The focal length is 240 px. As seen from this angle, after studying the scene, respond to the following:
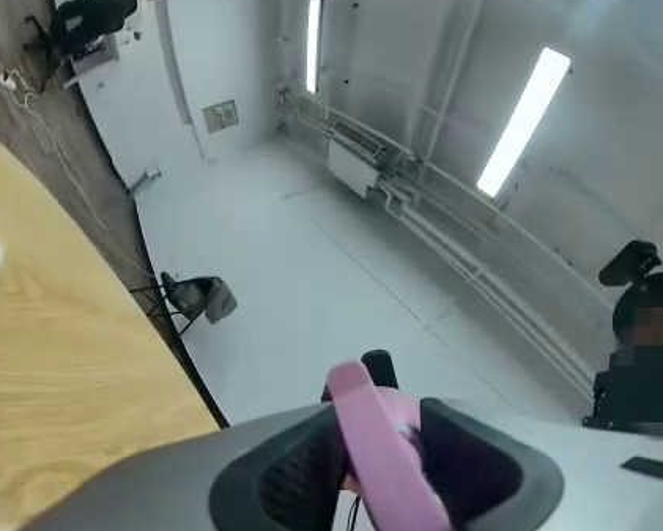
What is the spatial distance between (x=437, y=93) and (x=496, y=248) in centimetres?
220.9

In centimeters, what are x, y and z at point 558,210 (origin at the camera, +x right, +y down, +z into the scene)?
(256.9, -69.3, 195.1)

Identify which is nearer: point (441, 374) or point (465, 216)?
point (441, 374)

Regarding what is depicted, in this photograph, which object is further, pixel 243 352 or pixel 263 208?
pixel 263 208

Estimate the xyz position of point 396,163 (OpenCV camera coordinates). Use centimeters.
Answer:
(91.0, -153.8, 330.0)

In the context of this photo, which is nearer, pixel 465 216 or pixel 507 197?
pixel 507 197

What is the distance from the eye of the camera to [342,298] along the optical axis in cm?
294.3

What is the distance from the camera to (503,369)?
2.29 m

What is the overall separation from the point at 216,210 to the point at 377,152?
2697 mm

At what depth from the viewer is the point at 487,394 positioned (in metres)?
2.15

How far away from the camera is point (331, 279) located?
3.10 meters

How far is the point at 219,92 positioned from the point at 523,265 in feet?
18.91

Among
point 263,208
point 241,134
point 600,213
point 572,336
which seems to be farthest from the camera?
point 241,134

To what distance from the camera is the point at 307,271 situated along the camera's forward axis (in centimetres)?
317.2

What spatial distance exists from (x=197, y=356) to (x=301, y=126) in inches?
175.14

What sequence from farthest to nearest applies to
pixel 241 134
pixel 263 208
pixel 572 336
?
pixel 241 134, pixel 263 208, pixel 572 336

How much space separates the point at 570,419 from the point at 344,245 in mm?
4042

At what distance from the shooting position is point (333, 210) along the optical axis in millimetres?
3803

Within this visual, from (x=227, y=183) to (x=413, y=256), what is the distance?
3504 millimetres

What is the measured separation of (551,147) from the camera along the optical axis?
170.9 cm

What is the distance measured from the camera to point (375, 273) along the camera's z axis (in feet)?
10.29

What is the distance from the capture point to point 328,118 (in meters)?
3.99

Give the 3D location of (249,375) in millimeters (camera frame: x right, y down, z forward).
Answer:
(-925, 1180, 2470)
